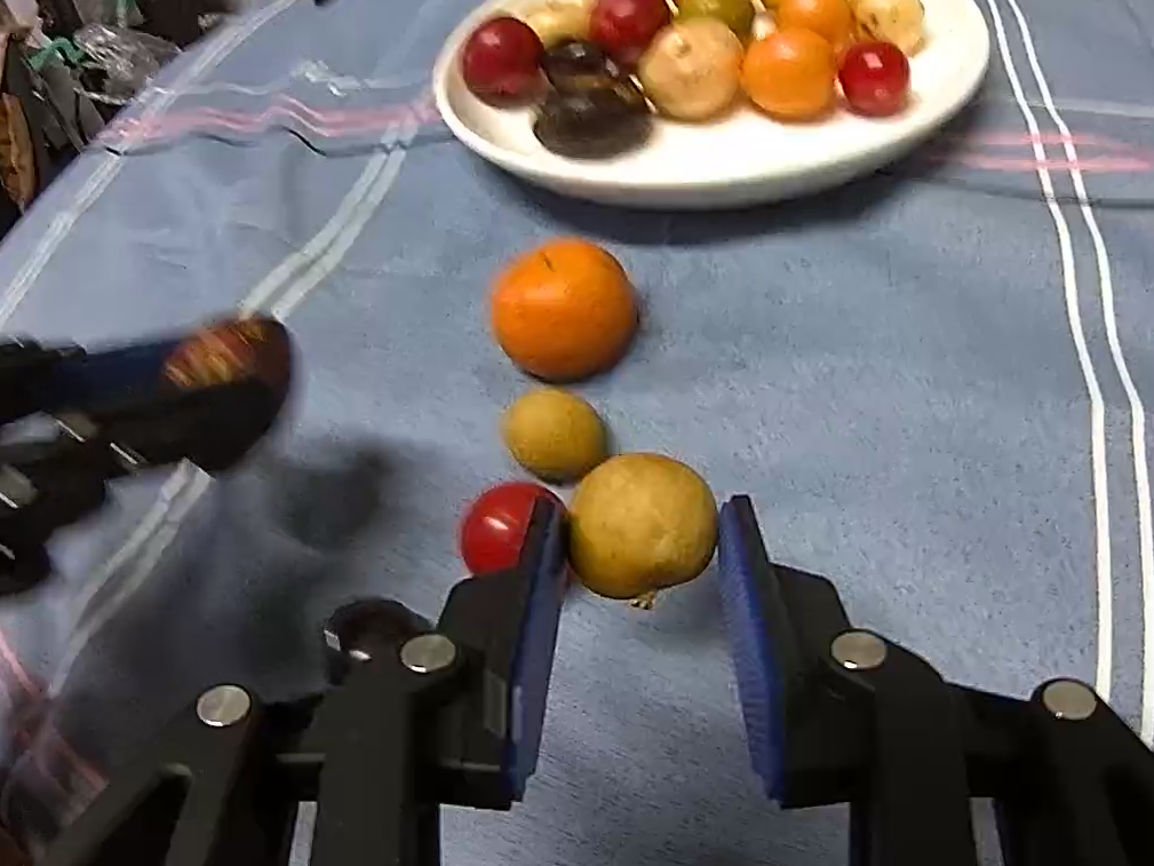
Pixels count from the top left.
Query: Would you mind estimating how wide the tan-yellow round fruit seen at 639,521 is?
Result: 1.0 inches
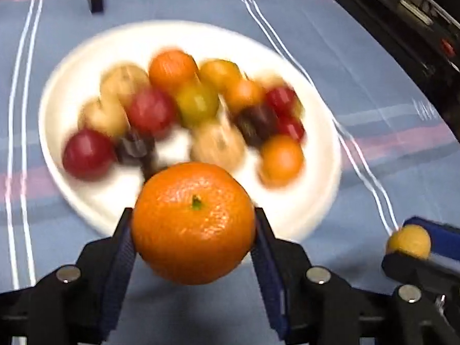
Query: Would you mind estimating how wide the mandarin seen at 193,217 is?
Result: 1.7 inches
